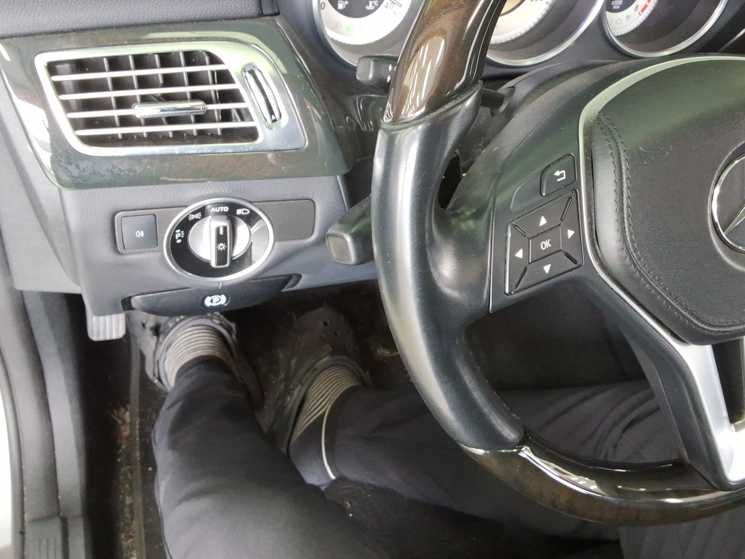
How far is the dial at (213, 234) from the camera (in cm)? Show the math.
Endpoints: (167, 238), (274, 238)
Physical size ≈ 7.3 cm
Size in the image = 274 - 167 = 107 px
Focal length ≈ 750 px
Depth = focal length · physical size / size in the image = 750 · 7.3 / 107 = 51.2 cm
